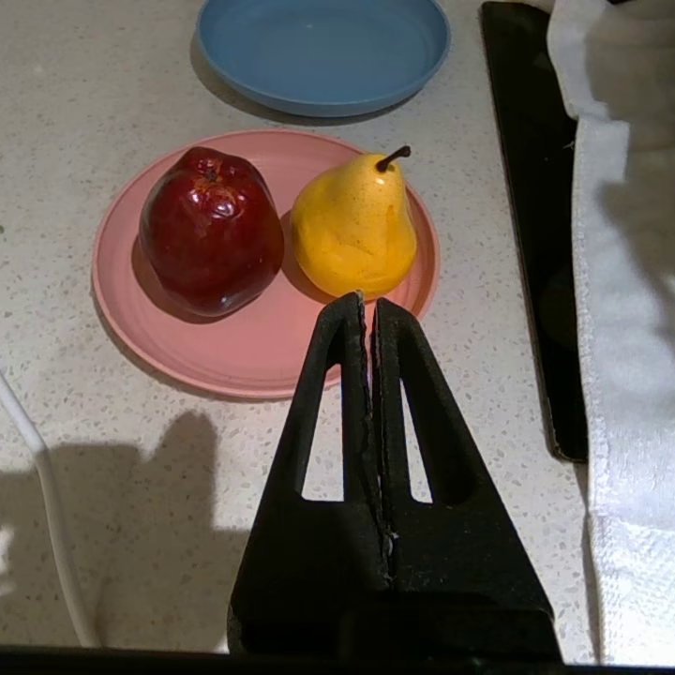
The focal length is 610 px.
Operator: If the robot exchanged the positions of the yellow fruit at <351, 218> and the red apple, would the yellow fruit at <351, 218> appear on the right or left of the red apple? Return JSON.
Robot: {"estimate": "left"}
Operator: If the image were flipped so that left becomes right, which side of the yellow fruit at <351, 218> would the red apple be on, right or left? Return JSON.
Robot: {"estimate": "right"}
